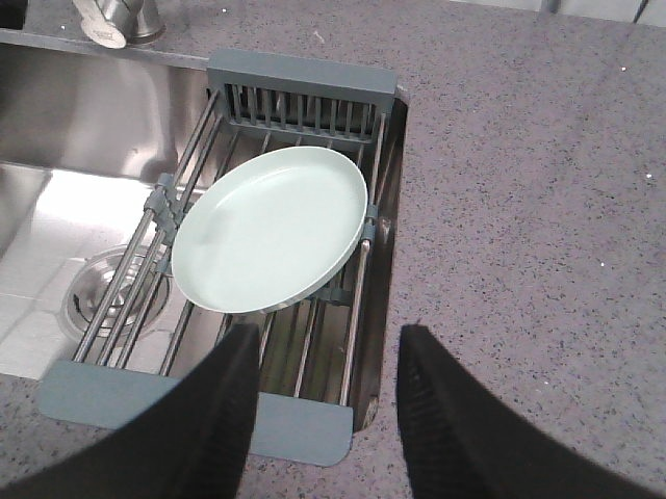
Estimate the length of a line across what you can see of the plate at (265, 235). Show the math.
Physical size ≈ 17.9 cm
Endpoints: (183, 295), (359, 169)
Size in pixels = √((359 - 183)² + (295 - 169)²) = 216 px
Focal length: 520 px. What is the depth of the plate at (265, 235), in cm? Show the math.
Depth = focal length · physical size / size in pixels = 520 · 17.9 / 216 = 43.1 cm
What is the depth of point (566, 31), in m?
0.584
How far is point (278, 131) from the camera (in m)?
0.574
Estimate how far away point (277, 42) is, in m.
0.560
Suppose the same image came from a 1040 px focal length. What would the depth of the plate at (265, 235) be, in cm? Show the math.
Depth = focal length · physical size / size in pixels = 1040 · 17.9 / 216 = 86.2 cm
